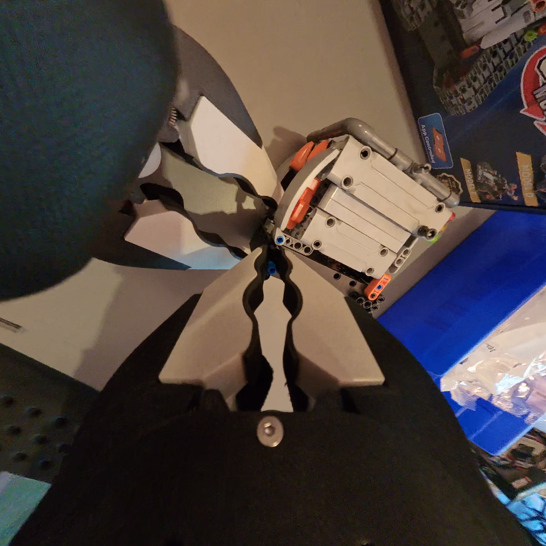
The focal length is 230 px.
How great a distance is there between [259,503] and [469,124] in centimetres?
26.6

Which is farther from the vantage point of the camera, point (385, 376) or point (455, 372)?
point (455, 372)

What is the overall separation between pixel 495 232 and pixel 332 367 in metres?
0.32

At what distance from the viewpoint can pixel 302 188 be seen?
127 mm

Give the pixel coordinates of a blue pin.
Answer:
(271, 267)

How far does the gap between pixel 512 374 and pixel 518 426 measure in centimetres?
13.6

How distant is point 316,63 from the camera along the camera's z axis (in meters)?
0.19

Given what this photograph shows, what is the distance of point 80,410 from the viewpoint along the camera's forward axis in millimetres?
214

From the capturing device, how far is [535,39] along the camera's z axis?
0.416 ft

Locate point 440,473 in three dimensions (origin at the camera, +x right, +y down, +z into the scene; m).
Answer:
(0.032, 0.038, 0.044)

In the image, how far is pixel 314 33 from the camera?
0.18 m

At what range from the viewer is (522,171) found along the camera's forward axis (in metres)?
0.17

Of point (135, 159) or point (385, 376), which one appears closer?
point (135, 159)

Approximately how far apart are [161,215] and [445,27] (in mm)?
228

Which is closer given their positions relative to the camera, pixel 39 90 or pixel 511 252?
pixel 39 90

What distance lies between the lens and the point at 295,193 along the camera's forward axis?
13.0 centimetres

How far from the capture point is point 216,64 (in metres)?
0.10

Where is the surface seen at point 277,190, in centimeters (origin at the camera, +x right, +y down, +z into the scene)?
(0.3, -5.5, 15.1)
